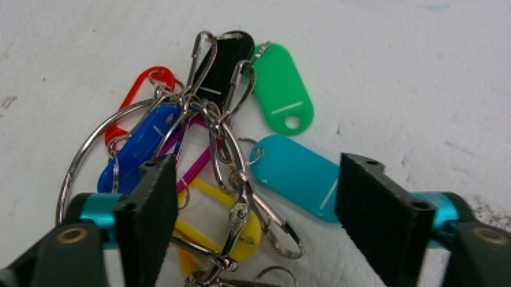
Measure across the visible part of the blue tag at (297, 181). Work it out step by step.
Actual span ≈ 2.1 cm
Endpoints: (288, 198), (314, 151)
Span in the image = √((314 - 288)² + (198 - 151)²) = 54 px
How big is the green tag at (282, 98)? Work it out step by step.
Actual span ≈ 4.0 cm
Endpoints: (263, 53), (298, 132)
Span in the image = √((298 - 263)² + (132 - 53)²) = 86 px
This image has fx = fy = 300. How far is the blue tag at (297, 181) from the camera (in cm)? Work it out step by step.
Distance from the camera = focal length × actual span / span in the image = 300 × 2.1 / 54 = 11.7 cm
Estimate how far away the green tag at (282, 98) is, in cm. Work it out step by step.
Distance from the camera = focal length × actual span / span in the image = 300 × 4.0 / 86 = 14.0 cm
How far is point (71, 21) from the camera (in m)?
0.17
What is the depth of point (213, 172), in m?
0.13
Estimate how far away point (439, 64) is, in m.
0.13
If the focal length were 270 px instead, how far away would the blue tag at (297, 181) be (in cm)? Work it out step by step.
Distance from the camera = focal length × actual span / span in the image = 270 × 2.1 / 54 = 10.5 cm
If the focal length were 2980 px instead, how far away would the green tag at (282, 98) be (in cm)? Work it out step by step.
Distance from the camera = focal length × actual span / span in the image = 2980 × 4.0 / 86 = 138.6 cm
